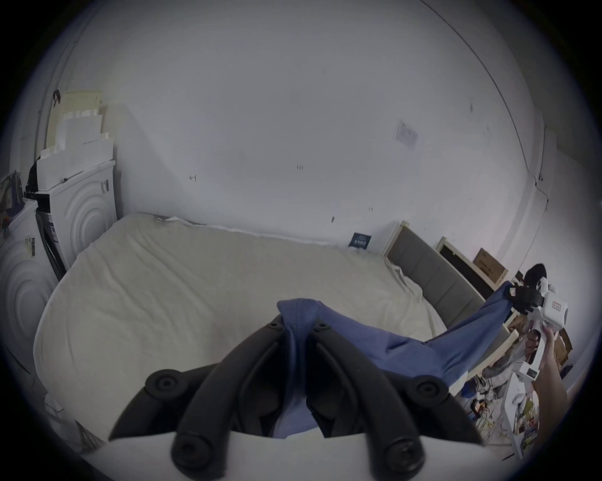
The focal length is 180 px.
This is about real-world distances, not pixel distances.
The vector from pixel (241, 117) to pixel (326, 249) has a length of 989 mm.
For pixel (361, 313) versus pixel (408, 230), the deeper object is pixel (408, 230).
In this photo, of pixel (420, 188) and pixel (413, 109), the one closer to the camera is pixel (413, 109).
Measured from the camera, pixel (241, 117) is 811 mm away.
Between pixel (326, 249) and pixel (329, 157), the one that comes first in depth is pixel (329, 157).
